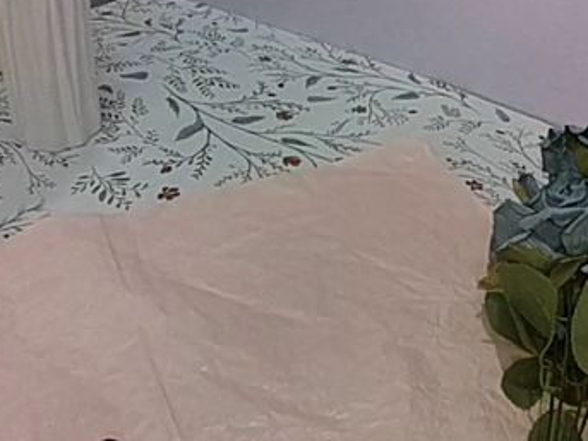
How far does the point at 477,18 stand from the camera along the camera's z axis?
1.780ft

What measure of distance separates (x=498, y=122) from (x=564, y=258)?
0.281m

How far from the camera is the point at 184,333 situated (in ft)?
1.072

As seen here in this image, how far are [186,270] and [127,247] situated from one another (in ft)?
0.148

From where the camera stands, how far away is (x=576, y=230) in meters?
0.286

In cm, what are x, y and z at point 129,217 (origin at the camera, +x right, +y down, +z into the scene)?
(-11.8, -0.1, 40.7)

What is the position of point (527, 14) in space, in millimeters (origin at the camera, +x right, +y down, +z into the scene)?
(224, -199, 508)

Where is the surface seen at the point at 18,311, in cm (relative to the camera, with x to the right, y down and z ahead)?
(-17.0, 5.7, 33.0)

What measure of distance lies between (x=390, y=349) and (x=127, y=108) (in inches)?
13.45

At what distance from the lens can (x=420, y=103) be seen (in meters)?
0.563

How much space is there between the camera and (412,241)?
15.79 inches

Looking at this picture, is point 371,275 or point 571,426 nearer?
point 571,426

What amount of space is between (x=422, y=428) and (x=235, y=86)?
0.394 metres

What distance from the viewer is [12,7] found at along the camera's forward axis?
392 millimetres

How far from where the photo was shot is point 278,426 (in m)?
0.284

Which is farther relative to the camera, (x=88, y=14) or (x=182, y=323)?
(x=88, y=14)

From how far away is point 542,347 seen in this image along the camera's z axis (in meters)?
0.296

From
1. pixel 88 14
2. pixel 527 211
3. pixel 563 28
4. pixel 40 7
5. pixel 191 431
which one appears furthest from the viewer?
pixel 563 28

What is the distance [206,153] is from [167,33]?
27.2 centimetres

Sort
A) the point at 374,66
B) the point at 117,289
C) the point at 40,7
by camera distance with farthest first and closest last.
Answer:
the point at 374,66 → the point at 40,7 → the point at 117,289

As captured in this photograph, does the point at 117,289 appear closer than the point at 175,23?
Yes

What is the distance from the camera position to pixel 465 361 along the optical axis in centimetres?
32.0

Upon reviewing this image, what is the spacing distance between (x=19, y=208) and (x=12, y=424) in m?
0.189
